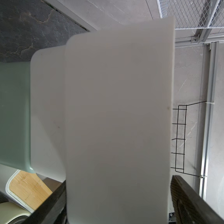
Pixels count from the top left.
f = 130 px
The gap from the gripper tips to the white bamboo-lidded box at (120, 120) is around 51 millimeters.
